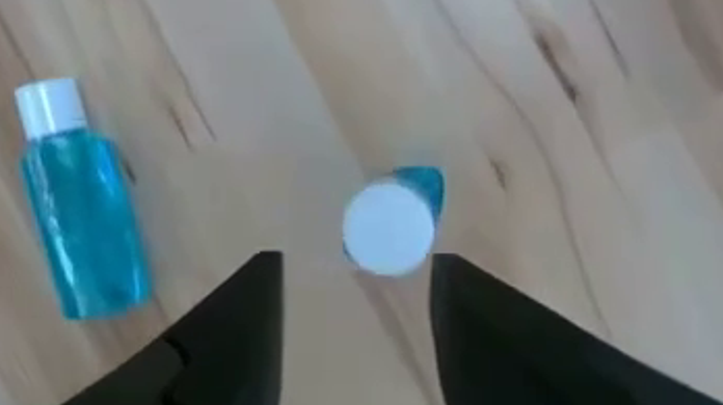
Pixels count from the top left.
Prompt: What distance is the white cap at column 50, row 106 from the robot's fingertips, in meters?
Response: The white cap at column 50, row 106 is 0.175 meters away.

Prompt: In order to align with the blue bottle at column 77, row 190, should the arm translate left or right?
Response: The answer is left.

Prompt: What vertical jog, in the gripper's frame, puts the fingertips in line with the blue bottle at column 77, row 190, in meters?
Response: Move the gripper 0.041 meters down.

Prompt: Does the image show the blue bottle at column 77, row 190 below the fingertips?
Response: No.

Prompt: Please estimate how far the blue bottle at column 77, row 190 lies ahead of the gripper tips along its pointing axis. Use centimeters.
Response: Still 13.6 centimeters.

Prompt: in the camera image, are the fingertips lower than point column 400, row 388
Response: No.

